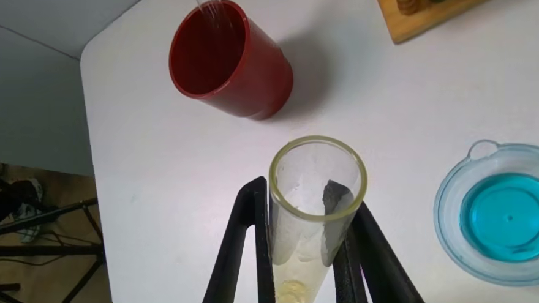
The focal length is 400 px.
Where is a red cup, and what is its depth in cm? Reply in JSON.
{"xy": [227, 85], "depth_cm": 30.6}
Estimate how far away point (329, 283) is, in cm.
34.6
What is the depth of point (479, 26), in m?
0.304
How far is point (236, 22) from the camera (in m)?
0.338
